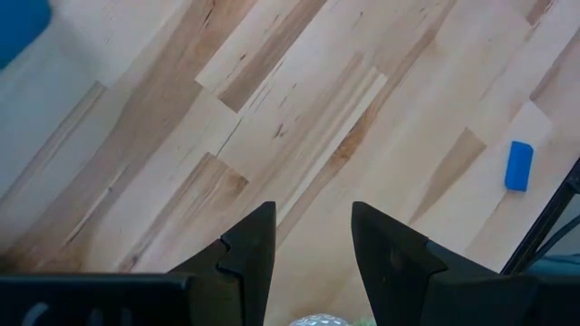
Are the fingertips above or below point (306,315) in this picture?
Above.
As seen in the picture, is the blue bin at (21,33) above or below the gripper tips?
Above.
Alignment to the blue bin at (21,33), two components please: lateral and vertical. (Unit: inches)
8.2 inches left, 2.9 inches up.
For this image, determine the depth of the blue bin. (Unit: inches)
8.4 inches.
